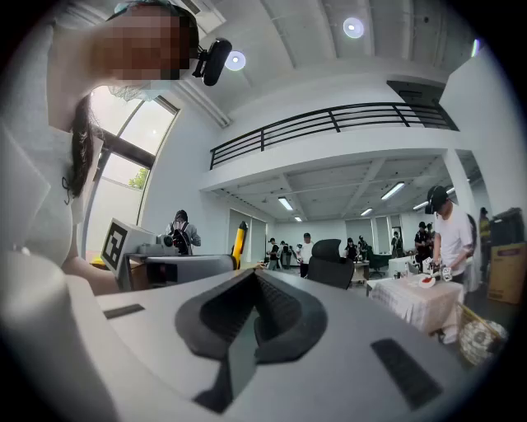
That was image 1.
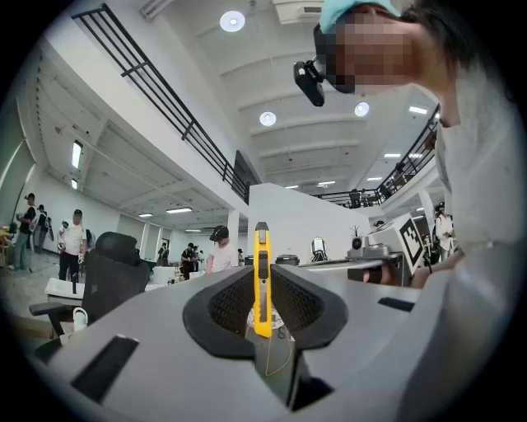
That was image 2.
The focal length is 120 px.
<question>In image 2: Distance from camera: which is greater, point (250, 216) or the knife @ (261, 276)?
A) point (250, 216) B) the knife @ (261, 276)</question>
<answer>A</answer>
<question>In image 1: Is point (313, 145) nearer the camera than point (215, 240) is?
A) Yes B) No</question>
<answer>A</answer>
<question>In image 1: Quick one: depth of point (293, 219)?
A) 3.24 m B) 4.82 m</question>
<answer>B</answer>
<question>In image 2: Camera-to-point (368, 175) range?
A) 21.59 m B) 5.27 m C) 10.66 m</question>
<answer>B</answer>
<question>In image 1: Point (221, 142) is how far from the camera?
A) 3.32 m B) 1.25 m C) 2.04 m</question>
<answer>A</answer>
